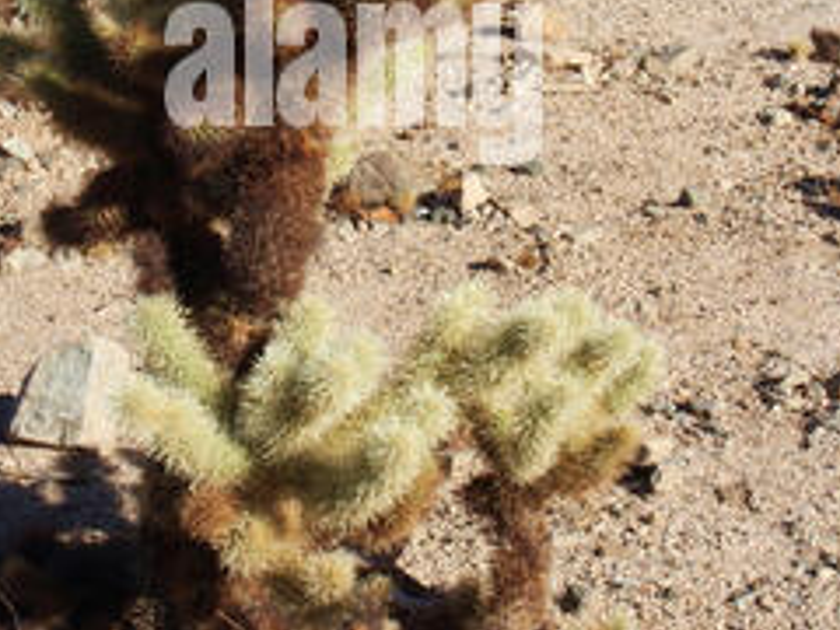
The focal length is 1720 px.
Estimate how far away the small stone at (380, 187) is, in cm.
675.0
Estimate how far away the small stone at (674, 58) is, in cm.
788.7
